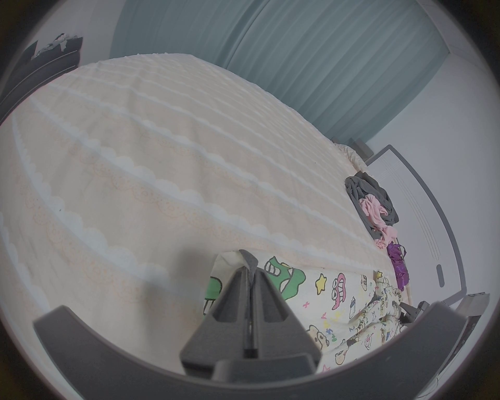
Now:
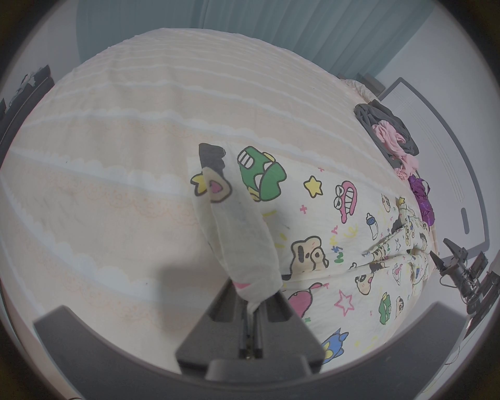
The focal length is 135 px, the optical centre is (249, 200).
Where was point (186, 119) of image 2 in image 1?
[206, 204]
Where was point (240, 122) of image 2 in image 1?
[256, 215]
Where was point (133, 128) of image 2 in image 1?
[148, 201]
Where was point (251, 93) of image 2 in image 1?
[267, 175]
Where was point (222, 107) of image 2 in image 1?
[241, 193]
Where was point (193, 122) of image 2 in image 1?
[213, 210]
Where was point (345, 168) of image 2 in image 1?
[335, 256]
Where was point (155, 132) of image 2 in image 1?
[174, 216]
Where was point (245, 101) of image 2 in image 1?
[261, 186]
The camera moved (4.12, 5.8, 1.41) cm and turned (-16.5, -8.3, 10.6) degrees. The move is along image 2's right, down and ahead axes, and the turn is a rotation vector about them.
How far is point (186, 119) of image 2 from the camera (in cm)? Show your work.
In image 1: (206, 204)
Lens distortion: too large to triangulate
Depth ≈ 12.3 cm
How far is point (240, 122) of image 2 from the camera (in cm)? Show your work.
In image 1: (256, 215)
Lens distortion: too large to triangulate
Depth ≈ 14.3 cm
